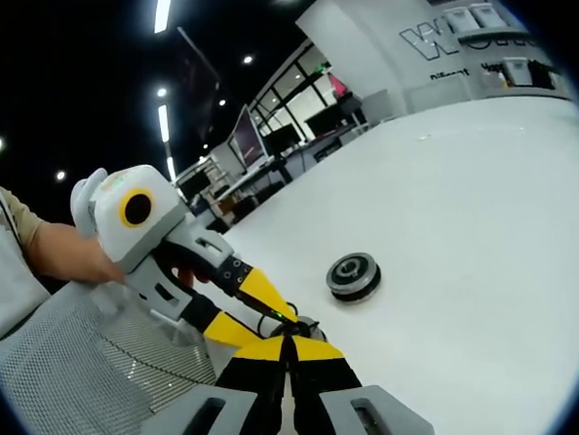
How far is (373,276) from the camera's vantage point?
13.8 centimetres

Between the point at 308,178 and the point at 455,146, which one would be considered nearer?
the point at 455,146

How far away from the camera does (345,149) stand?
764 millimetres

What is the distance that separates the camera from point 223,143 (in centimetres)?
475.1

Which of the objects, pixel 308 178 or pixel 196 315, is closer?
pixel 196 315

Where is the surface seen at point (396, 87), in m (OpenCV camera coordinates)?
(1.093, -1.377, 1.615)

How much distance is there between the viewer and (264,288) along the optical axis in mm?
136

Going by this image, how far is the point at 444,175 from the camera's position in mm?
218

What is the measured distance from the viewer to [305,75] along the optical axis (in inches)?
114.28

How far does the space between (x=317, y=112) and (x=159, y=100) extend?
91.31 inches

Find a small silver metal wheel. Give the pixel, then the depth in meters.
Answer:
(308, 330), 0.123 meters

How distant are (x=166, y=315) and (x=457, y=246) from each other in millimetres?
225

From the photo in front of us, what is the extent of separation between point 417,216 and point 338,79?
8.012 feet

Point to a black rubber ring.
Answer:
[355, 276]

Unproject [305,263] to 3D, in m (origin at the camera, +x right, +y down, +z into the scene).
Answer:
(0.018, 0.053, 0.230)

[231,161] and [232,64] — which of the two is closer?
[232,64]

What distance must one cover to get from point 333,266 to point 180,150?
467.5 centimetres

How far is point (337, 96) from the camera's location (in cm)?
205.9

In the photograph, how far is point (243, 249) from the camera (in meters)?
0.394
